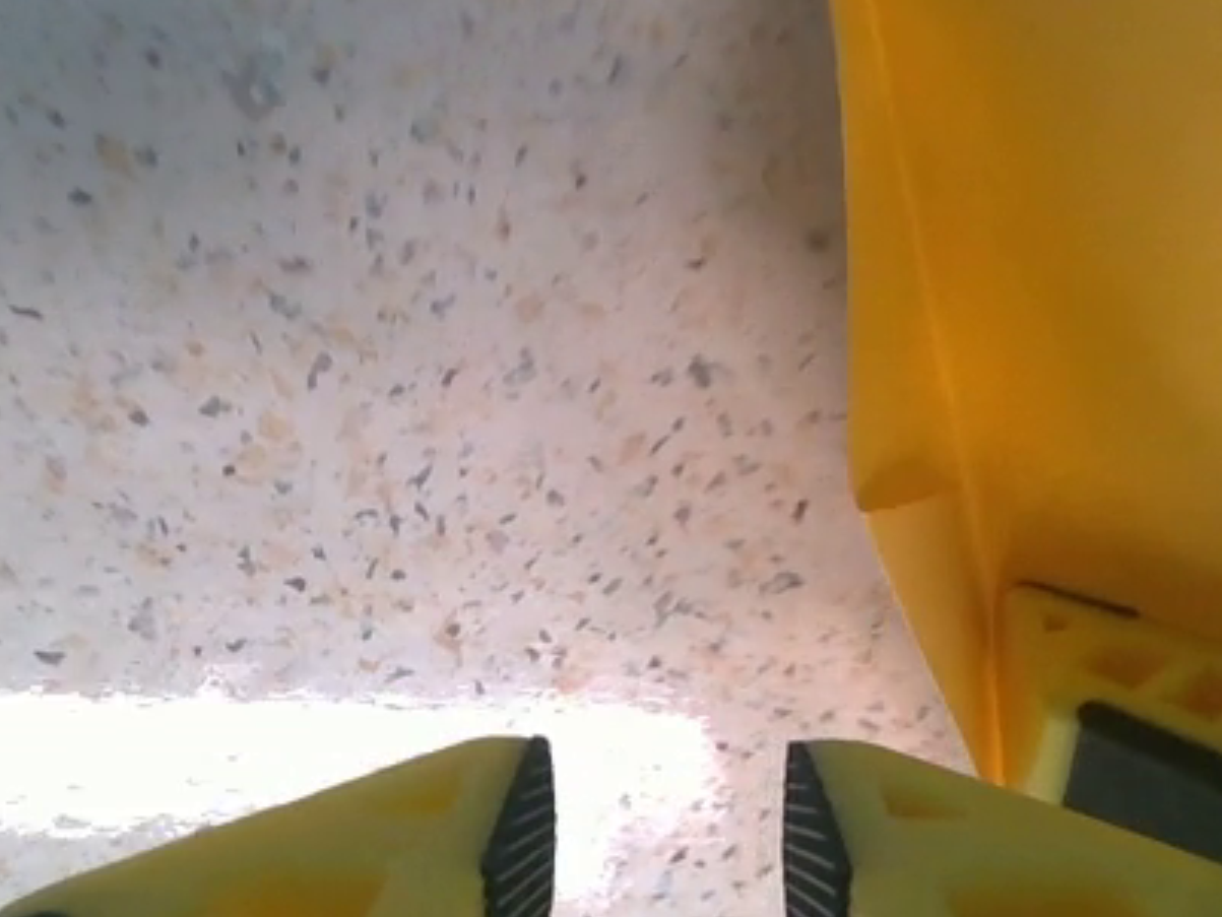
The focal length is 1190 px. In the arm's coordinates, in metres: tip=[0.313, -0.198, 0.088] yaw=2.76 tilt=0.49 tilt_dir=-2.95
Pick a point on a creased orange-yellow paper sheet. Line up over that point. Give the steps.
Creased orange-yellow paper sheet: at (1162, 324)
Spot straight below the gripper: (435, 498)
Gap right in the image ≈ 0.075 m
Gap up in the image ≈ 0.028 m
Image right, in the arm's axes = (cos(yaw), sin(yaw)) = (cos(2.76), sin(2.76)) = (-0.928, 0.372)
Image up, in the arm's axes = (-sin(yaw), cos(yaw)) = (-0.372, -0.928)
Move = gap right · image right + gap up · image up = 0.075 · (-0.928, 0.372) + 0.028 · (-0.372, -0.928) = (-0.080, 0.002) m
Goal = tip + move = (0.313, -0.198) + (-0.080, 0.002) = (0.233, -0.196) m
Length of the move = √((-0.080)² + 0.002²) = 0.080 m
Lined up before moving (within 0.02 m)? 0.080 ≥ 0.02, so no
